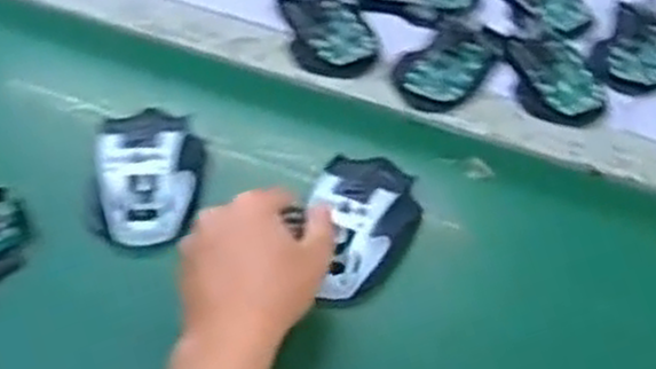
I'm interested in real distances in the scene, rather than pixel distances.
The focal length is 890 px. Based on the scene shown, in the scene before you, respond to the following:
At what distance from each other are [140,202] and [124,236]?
0.024 m

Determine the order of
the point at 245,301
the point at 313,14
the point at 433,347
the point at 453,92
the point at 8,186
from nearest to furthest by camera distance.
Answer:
the point at 245,301, the point at 433,347, the point at 8,186, the point at 453,92, the point at 313,14

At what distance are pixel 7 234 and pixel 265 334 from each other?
216 millimetres

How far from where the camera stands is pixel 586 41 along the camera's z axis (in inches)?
29.29

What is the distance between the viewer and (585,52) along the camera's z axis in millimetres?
734

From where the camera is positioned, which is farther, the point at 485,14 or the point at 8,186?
the point at 485,14

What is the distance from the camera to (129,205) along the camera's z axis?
0.604 metres

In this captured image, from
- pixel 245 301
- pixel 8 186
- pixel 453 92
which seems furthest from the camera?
pixel 453 92

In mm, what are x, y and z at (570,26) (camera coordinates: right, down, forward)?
(211, -137, 756)

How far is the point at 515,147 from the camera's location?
2.149 feet

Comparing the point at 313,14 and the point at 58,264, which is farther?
the point at 313,14

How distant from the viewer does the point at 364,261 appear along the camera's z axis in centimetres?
57.4

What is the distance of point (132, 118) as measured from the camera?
663 mm

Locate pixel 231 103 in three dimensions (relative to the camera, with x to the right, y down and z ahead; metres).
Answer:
(-0.070, -0.060, 0.679)

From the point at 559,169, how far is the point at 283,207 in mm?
221

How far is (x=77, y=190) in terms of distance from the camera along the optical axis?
0.627 meters

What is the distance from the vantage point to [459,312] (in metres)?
0.578

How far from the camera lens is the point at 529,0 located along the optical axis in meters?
0.780

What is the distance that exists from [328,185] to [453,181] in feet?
0.327

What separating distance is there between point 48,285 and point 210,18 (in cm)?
26.6

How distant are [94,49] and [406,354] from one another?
34.5cm

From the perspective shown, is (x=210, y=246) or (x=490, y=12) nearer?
(x=210, y=246)

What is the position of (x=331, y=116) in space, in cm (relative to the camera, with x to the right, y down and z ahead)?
(0.3, -5.1, 66.9)
